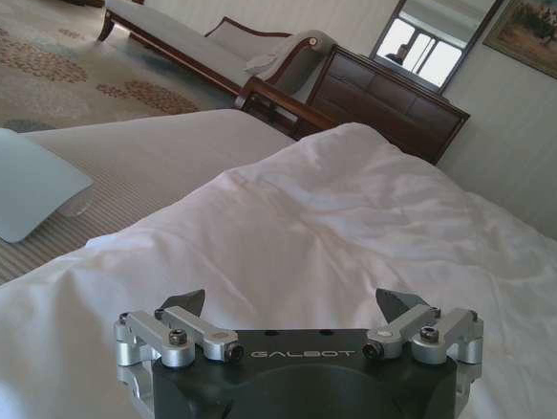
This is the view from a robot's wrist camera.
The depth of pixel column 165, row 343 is 126 millimetres.
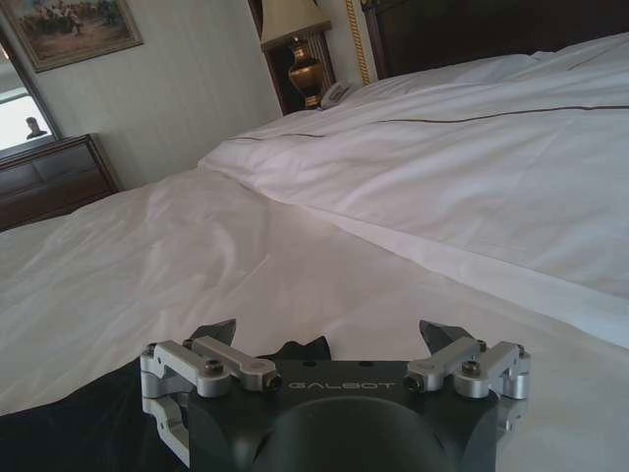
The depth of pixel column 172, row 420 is 150 millimetres.
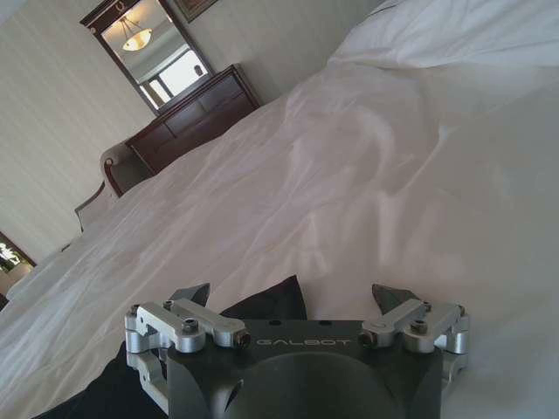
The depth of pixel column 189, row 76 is 3079 millimetres.
